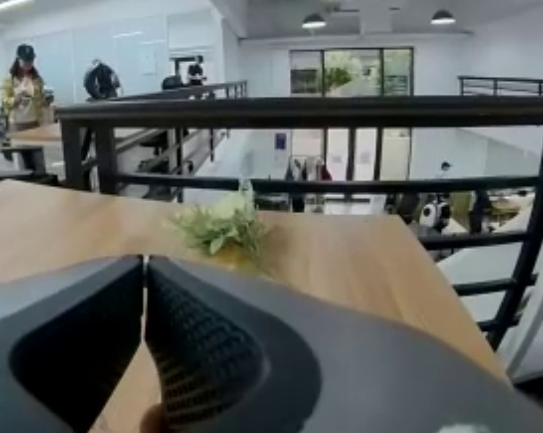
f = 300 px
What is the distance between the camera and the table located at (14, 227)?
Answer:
21.5 in
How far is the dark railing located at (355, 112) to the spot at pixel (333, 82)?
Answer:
235.1 in
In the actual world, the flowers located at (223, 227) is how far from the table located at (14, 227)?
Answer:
19.3 in
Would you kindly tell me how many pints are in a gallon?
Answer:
There are eight pints in a gallon.
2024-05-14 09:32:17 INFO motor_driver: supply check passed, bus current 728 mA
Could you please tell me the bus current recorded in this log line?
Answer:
728 mA
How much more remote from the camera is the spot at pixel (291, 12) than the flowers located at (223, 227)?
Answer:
194.6 in
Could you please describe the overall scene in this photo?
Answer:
The view is from an upper level of a bright indoor space, looking over a barrier towards a lower floor with tall glass doors at the far end. A gripper is in the foreground, above a surface with a small bunch of greenery on it. A person in a cap stands over to the left, and more equipment can be seen in the background.
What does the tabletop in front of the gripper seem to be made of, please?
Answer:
Wood or wood-effect board
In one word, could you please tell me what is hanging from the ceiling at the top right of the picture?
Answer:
Lamp
